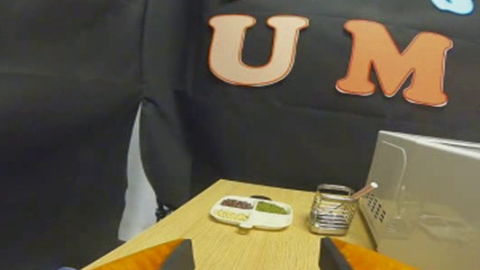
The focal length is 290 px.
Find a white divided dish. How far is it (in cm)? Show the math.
Pixel: (247, 217)
Edges: (211, 208), (292, 219)
Size in the image = √((292 − 211)² + (219 − 208)²) = 82 px
Physical size ≈ 16.2 cm
Distance from the camera = focal length × physical size ÷ size in the image = 290 × 16.2 ÷ 82 = 57.3 cm
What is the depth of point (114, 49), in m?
0.89
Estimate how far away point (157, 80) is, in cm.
101.8
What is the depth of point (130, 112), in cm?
100.8
